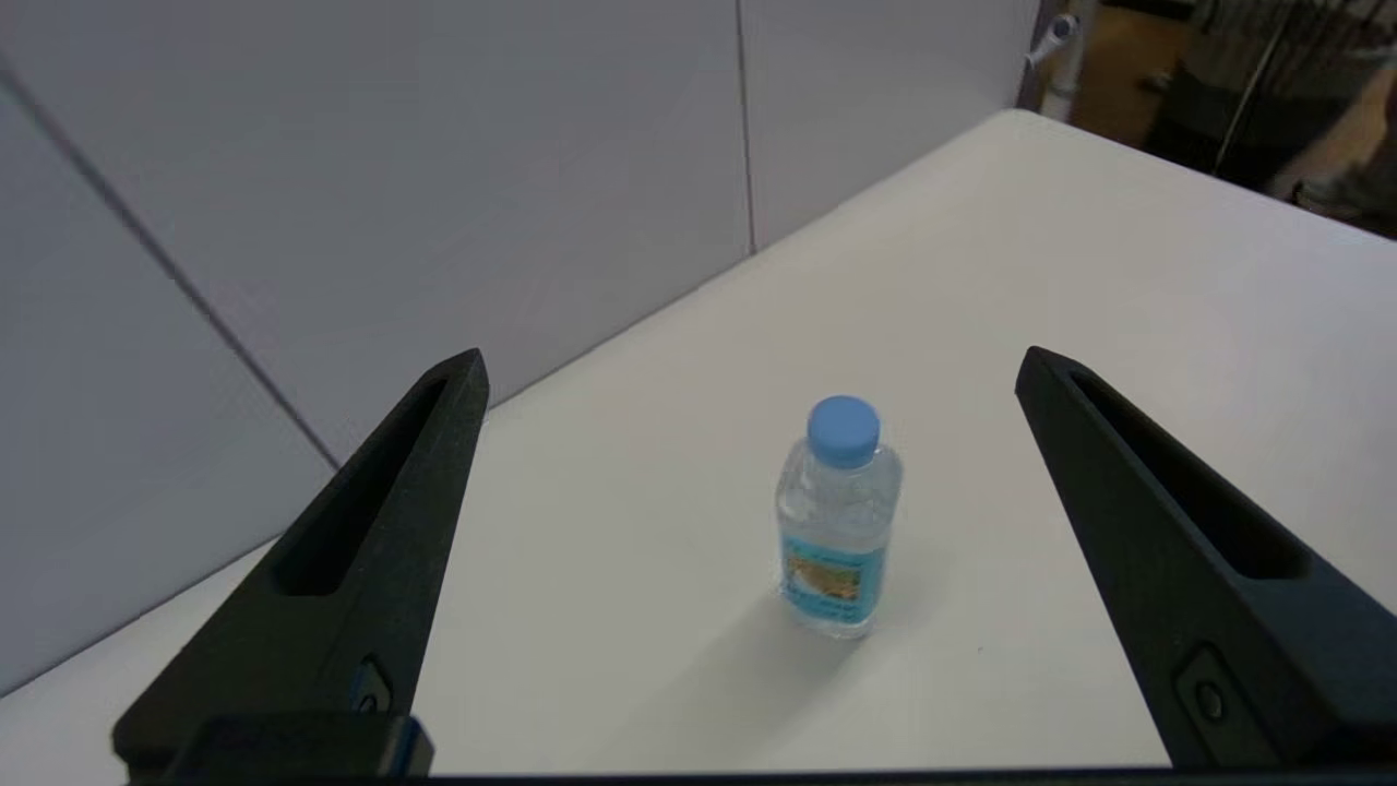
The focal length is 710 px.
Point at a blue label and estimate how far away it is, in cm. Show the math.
Position in the image: (832, 580)
Endpoints: (783, 575), (880, 588)
Apparent size = sqrt((880 - 783)**2 + (588 - 575)**2) = 98 px
Physical size ~ 5.5 cm
Distance = focal length * physical size / apparent size = 710 * 5.5 / 98 = 39.8 cm
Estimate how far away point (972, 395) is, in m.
0.545
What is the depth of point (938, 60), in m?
0.699
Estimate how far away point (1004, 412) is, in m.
0.532
